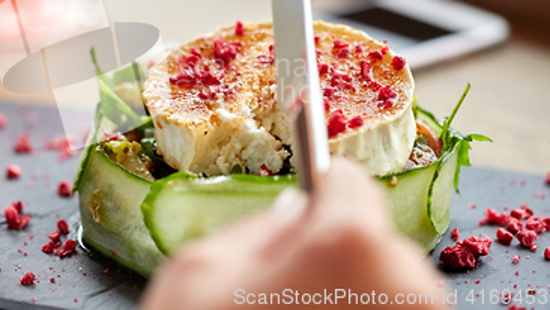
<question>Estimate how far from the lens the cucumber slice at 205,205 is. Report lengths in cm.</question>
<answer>35.2 cm</answer>
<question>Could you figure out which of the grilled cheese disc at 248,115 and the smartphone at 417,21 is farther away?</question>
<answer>the smartphone</answer>
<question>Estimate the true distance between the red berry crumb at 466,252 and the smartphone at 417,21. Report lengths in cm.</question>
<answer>23.7 cm</answer>
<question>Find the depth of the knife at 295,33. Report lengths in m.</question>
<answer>0.353 m</answer>
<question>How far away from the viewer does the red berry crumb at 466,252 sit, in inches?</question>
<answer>15.1 in</answer>
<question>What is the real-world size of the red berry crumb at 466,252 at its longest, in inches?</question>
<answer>0.7 in</answer>
